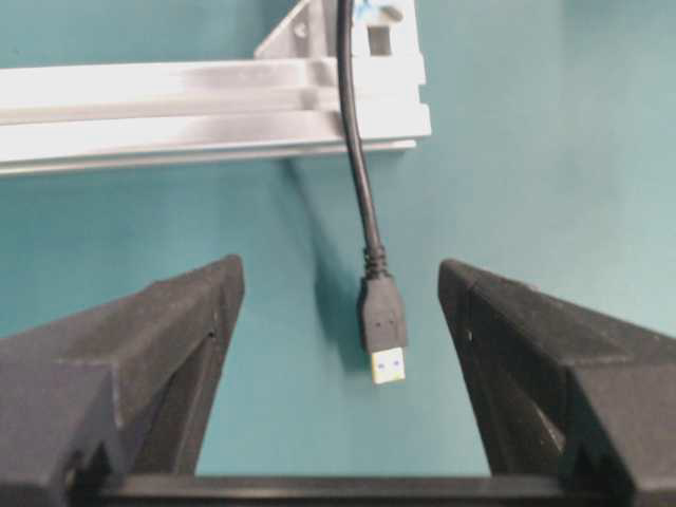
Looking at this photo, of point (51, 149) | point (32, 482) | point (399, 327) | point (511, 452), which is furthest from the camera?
point (399, 327)

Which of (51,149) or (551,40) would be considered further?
(551,40)

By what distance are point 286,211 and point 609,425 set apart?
0.638 feet

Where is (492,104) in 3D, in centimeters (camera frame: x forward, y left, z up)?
(28.4, -7.0, 6.1)

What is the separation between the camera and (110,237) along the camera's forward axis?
253mm

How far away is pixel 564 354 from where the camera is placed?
10.0cm

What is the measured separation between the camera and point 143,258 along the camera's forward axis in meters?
0.254

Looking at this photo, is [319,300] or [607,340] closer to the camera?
[607,340]

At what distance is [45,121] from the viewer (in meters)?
0.226

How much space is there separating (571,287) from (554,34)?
110 mm

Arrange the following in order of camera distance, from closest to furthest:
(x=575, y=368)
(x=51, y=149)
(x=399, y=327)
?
(x=575, y=368), (x=51, y=149), (x=399, y=327)

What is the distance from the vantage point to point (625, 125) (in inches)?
11.62

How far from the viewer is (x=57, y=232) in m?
0.249

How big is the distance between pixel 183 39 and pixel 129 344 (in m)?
0.191

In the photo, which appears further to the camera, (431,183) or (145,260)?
(431,183)

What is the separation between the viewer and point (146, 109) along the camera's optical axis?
23.4 cm

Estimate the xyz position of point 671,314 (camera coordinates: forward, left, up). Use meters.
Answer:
(0.293, -0.151, -0.029)

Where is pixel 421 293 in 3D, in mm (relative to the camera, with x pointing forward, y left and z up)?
(273, -39, -18)

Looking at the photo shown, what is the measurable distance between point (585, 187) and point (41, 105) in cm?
21.9

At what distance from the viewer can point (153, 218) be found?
256 millimetres

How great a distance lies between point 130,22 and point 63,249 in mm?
91

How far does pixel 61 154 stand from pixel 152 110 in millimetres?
34

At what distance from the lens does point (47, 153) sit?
22.4 centimetres
